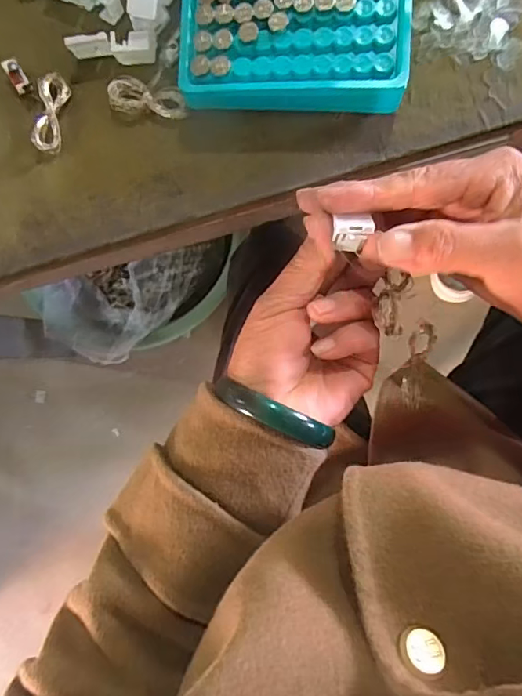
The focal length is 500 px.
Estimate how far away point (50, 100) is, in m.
0.314
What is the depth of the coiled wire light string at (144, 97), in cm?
31.4
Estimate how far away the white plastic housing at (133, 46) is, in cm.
30.9
